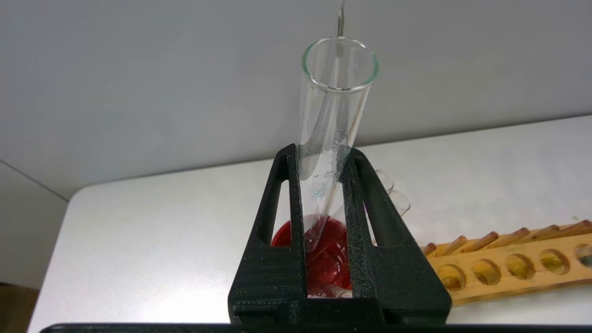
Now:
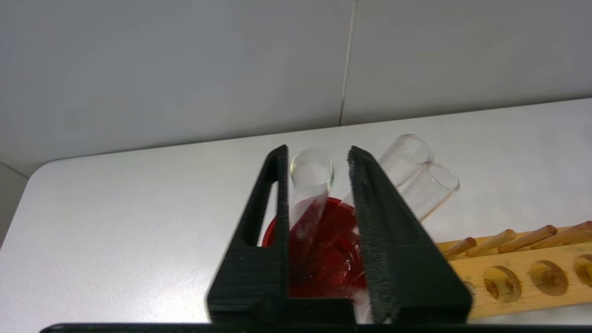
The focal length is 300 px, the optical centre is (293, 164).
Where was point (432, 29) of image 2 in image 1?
[402, 74]
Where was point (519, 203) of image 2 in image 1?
[482, 213]
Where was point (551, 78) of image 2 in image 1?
[507, 107]
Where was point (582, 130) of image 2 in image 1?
[535, 149]
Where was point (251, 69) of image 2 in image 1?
[256, 109]
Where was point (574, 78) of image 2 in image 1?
[526, 106]
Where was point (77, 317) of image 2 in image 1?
[117, 316]
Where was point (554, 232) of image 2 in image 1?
[496, 237]
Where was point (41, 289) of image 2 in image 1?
[87, 294]
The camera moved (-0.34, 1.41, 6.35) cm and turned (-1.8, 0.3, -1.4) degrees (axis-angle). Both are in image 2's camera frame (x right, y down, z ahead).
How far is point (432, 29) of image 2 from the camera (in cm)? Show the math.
In image 1: (402, 74)
Lens distortion: small
Corrected for the turn = (402, 74) rotated by (1.8, -0.3, 1.4) degrees = (404, 67)
Disparity in y = 67 - 29 = 38 px
Pixels from centre = 67 - 164 = -97 px
Depth = (focal length * move down - pixels from centre * move ahead) / disparity = (300 * 1.41 - (-97) * 6.35) / 38 = (423 - (-615.95)) / 38 = 1038.95 / 38 = 27.3 cm
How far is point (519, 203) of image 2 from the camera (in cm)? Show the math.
In image 1: (482, 213)
Lens distortion: small
Corrected for the turn = (482, 213) rotated by (1.8, -0.3, 1.4) degrees = (478, 208)
Disparity in x = 478 - 519 = -41 px
Pixels from centre = 478 - 293 = 185 px
Depth = (focal length * move right - pixels from centre * move ahead) / disparity = (300 * (-0.34) - 185 * 6.35) / (-41) = (-102 - 1174.75) / (-41) = -1276.75 / (-41) = 31.1 cm
